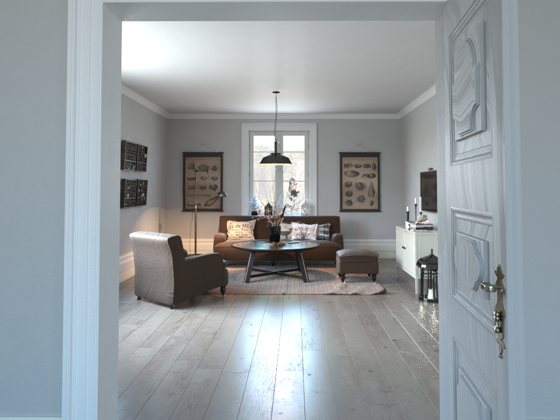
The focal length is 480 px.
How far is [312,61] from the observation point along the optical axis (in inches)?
211

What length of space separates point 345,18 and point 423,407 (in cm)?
225

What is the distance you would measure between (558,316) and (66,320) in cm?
202

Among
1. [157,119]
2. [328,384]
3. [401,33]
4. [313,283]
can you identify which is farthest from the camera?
[157,119]

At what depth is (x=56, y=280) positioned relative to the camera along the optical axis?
2039mm

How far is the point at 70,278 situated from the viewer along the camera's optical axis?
1996 millimetres

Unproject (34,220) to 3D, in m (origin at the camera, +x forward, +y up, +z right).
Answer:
(2.04, -0.06, -1.03)

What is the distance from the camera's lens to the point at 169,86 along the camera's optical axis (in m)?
6.75

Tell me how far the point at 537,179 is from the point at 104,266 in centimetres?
184

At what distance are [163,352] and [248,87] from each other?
405 centimetres

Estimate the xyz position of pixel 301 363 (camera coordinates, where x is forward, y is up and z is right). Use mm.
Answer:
(3646, -1181, 158)

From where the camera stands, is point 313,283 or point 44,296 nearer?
point 44,296

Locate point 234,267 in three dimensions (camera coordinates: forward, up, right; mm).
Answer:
(8012, -1005, -745)

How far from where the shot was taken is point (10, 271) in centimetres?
204

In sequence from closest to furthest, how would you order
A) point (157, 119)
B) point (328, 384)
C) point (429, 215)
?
point (328, 384)
point (429, 215)
point (157, 119)

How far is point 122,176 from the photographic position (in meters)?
6.94

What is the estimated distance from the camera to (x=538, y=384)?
78.2 inches

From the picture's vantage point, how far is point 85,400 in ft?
6.63

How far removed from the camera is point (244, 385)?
3260 millimetres

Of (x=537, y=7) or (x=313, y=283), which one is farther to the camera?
(x=313, y=283)

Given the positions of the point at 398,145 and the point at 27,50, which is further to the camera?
the point at 398,145

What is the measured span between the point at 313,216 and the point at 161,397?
582 cm

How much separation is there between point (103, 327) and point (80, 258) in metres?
0.31
